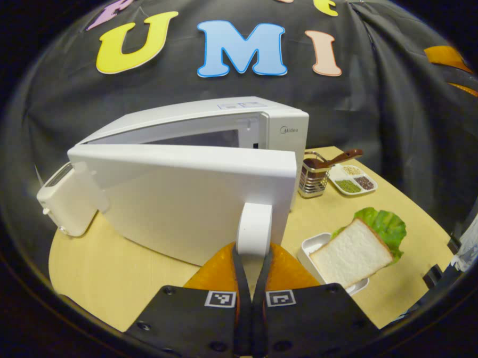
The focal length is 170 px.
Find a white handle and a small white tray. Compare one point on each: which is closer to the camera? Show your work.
White handle: at (254, 229), depth: about 11.9 cm
Small white tray: at (310, 243), depth: about 29.8 cm
Comparison: 11.9 < 29.8
Closer: white handle
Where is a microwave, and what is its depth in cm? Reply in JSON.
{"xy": [240, 121], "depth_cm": 27.0}
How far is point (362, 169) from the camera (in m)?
0.591
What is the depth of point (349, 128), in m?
0.752
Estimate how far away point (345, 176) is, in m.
0.533
